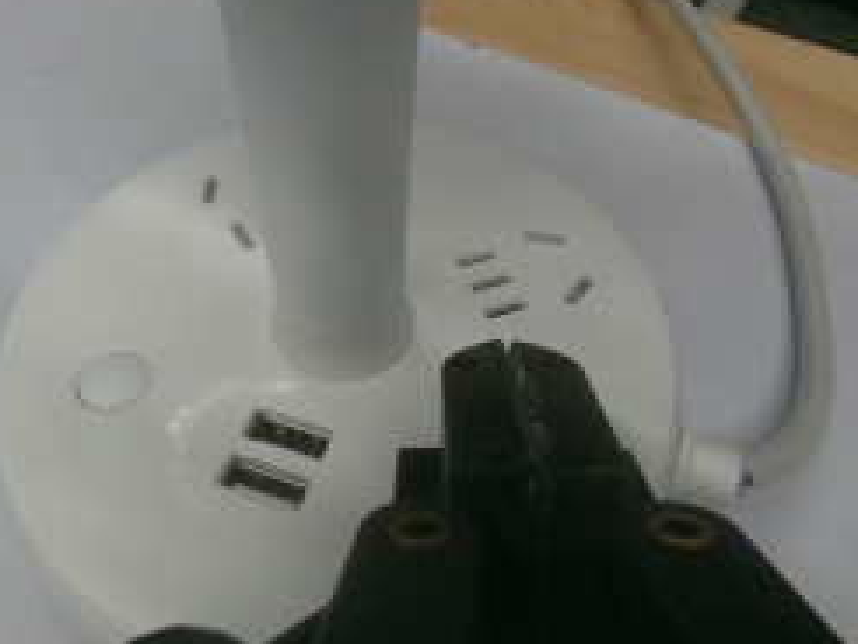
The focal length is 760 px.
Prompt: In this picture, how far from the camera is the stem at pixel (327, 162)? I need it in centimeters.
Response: Roughly 9.2 cm.

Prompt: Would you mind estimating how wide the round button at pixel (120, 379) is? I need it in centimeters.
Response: Around 1.2 cm, I'd say.

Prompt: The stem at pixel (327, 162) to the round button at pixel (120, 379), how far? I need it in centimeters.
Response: I get 5.5 cm.

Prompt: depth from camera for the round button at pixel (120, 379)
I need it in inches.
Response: It's 4.8 in away.

